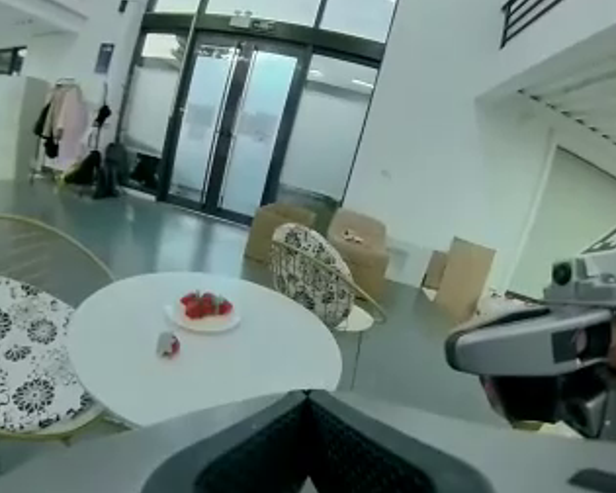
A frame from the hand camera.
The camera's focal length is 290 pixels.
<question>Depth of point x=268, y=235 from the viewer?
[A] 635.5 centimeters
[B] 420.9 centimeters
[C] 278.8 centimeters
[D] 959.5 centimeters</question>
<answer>C</answer>
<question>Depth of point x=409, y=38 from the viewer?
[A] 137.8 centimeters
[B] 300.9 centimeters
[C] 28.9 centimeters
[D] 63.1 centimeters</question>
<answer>B</answer>
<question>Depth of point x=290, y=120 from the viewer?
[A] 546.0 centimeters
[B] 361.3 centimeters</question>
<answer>B</answer>
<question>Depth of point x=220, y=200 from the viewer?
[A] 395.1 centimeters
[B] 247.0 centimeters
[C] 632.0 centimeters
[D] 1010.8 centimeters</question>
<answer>A</answer>
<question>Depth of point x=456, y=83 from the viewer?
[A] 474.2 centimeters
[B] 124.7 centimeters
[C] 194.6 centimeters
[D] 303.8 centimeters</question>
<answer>D</answer>
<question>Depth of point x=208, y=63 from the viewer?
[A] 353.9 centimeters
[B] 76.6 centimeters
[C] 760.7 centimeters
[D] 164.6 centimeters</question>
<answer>A</answer>
